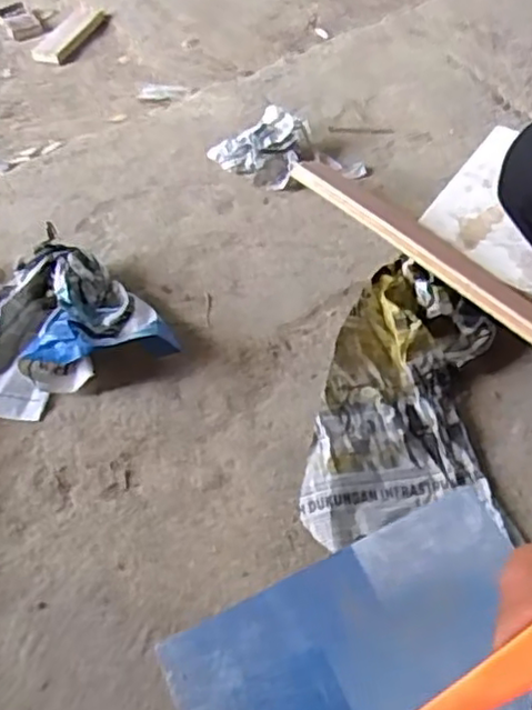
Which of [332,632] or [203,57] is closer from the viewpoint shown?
[332,632]

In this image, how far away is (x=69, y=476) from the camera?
2.394 feet

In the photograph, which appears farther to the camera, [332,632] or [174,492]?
[174,492]

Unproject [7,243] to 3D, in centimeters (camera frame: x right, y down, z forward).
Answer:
(-31.9, -13.7, 92.8)

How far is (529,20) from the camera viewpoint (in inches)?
46.06

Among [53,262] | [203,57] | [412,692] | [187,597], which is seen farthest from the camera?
[203,57]

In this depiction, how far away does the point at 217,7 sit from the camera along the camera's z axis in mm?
1296

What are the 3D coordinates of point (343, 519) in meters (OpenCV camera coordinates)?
(0.072, 0.151, 0.665)

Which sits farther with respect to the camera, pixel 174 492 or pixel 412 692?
pixel 174 492

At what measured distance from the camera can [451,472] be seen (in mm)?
686

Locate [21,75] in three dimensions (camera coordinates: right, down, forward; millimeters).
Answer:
(-395, -454, 1219)

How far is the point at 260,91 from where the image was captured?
1.087 metres

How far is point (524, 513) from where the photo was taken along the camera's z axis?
664 mm

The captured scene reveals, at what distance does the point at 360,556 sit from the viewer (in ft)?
1.818

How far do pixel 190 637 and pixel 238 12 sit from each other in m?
1.103

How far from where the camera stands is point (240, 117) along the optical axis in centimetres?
105.3

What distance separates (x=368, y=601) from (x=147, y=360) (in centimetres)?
36.1

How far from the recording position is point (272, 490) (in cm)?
70.0

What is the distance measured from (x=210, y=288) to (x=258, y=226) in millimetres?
110

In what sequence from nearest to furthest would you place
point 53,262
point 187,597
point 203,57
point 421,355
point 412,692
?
point 412,692
point 187,597
point 421,355
point 53,262
point 203,57

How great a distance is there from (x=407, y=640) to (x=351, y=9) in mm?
1117

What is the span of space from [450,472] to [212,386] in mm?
259

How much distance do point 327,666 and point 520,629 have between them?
213 mm
